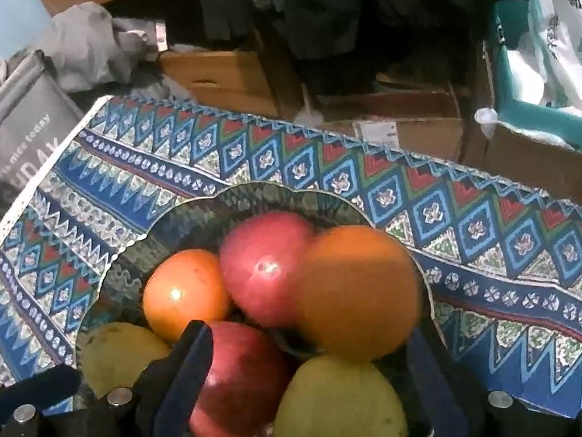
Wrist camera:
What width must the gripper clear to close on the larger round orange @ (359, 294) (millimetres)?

approximately 52mm

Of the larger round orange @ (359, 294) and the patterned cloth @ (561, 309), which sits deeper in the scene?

the patterned cloth

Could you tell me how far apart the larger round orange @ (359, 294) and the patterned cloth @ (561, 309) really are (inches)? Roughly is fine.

approximately 5in

